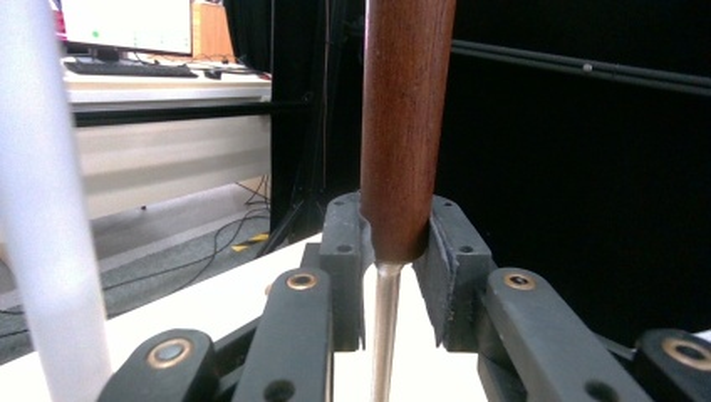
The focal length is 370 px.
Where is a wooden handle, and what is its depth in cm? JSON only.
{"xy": [408, 27], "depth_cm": 7.4}
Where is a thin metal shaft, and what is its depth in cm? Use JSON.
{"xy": [388, 270], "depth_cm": 10.1}
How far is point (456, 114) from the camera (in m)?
1.182
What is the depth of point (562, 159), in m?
1.039
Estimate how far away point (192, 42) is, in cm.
158.2
